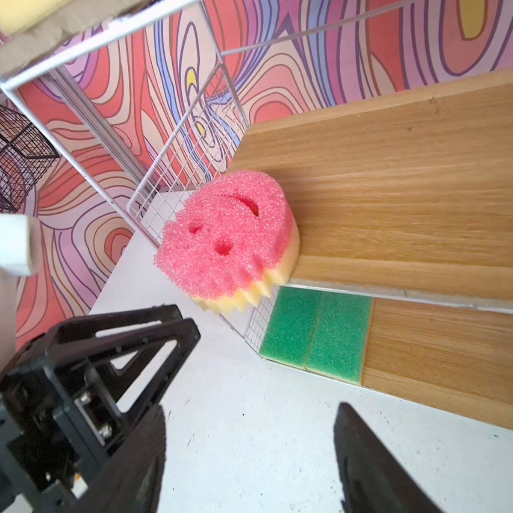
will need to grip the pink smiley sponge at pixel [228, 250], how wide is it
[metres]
The true width of the pink smiley sponge at pixel [228, 250] is 0.095 m.
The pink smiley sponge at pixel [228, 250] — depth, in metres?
Looking through the camera, the pink smiley sponge at pixel [228, 250] is about 0.207 m away.
